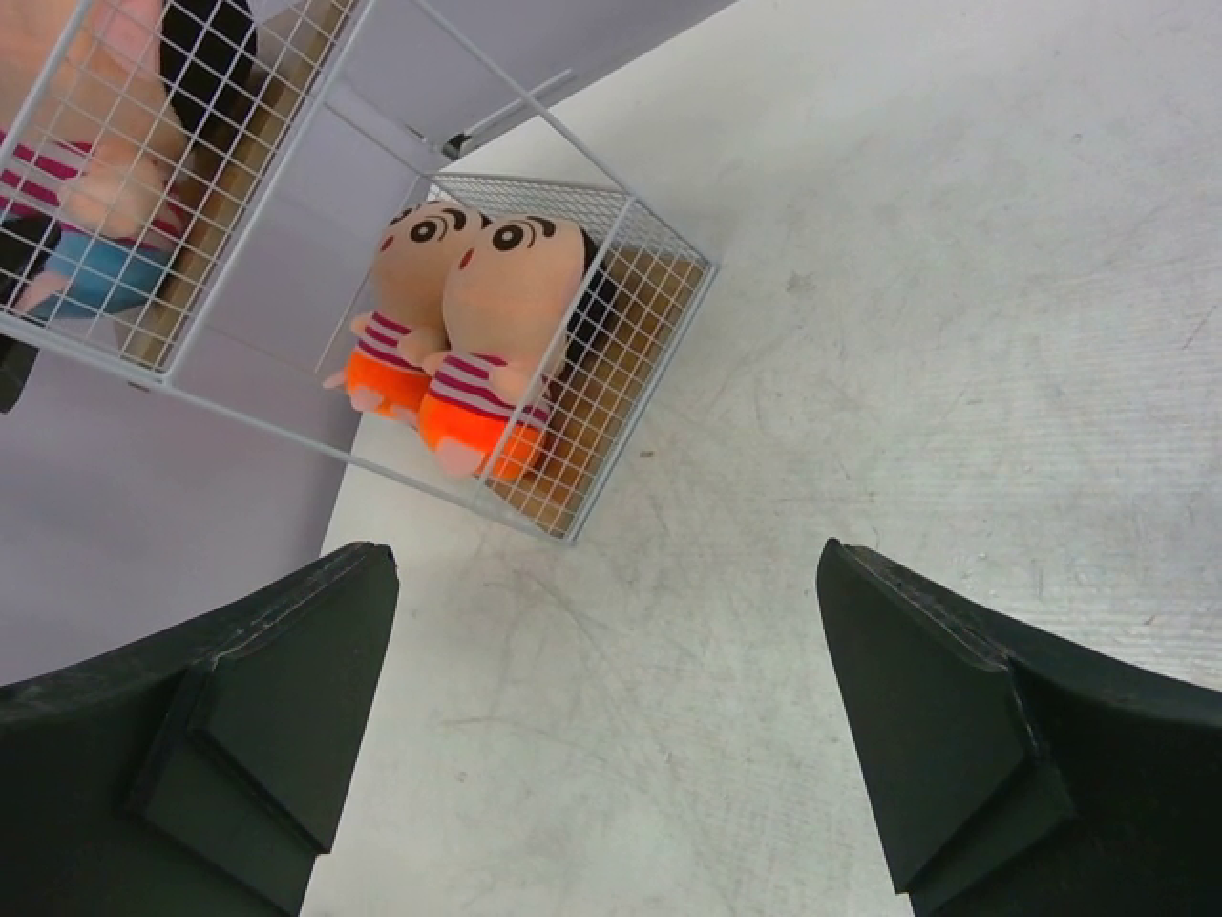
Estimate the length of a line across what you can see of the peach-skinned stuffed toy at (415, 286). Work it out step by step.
True size ≈ 16.6 cm
Edge pixels: (368, 409), (448, 203)
Size in the image = √((448 - 368)² + (409 - 203)²) = 221 px
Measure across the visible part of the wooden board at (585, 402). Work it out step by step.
True size ≈ 18.6 cm
Edge pixels: (526, 515), (662, 258)
Size in the image = √((662 - 526)² + (515 - 258)²) = 291 px
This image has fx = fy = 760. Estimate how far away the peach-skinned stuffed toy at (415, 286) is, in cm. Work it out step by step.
Distance from the camera = focal length · true size / size in the image = 760 · 16.6 / 221 = 57.1 cm
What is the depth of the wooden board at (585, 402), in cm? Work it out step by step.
Distance from the camera = focal length · true size / size in the image = 760 · 18.6 / 291 = 48.6 cm
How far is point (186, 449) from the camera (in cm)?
64.9
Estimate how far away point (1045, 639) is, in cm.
9.2
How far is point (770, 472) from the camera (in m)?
0.385
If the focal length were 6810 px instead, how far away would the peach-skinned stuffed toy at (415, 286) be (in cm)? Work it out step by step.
Distance from the camera = focal length · true size / size in the image = 6810 · 16.6 / 221 = 511.5 cm
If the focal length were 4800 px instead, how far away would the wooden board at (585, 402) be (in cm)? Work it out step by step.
Distance from the camera = focal length · true size / size in the image = 4800 · 18.6 / 291 = 306.8 cm
